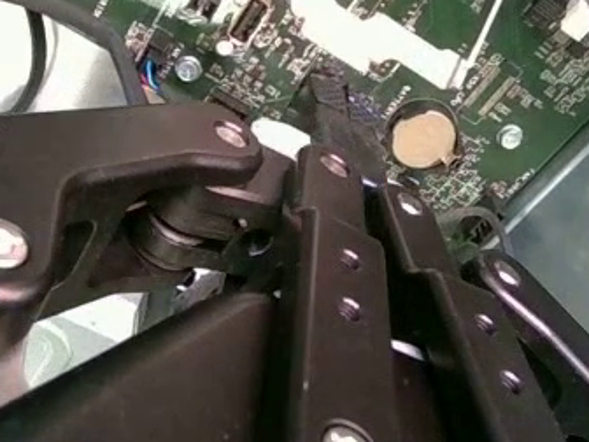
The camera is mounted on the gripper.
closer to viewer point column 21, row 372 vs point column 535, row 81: point column 21, row 372
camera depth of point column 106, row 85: 22.4 cm
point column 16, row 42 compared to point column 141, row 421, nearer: point column 141, row 421
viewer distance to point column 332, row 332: 7.9 cm
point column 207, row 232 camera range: 11.2 cm
